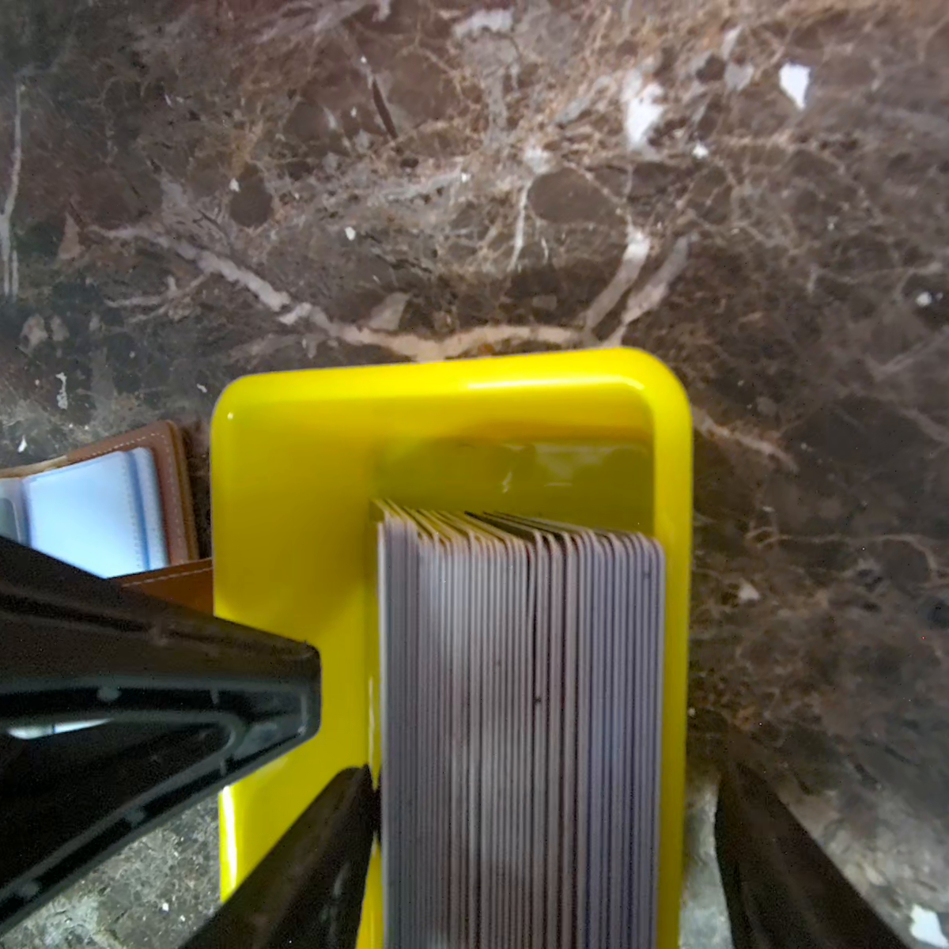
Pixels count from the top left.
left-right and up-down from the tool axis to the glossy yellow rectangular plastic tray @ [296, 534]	left: 0.053 m, up: 0.026 m
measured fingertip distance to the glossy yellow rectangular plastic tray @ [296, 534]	0.072 m
